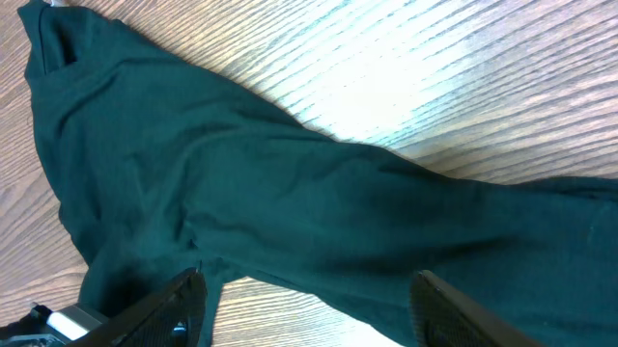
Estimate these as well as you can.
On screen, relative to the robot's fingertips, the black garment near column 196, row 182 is higher.
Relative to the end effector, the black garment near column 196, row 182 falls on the left.
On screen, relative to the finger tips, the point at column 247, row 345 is lower.
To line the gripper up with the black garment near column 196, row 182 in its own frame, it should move 10.1 cm left and 5.6 cm down.
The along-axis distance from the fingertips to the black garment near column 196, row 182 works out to 18.4 cm.
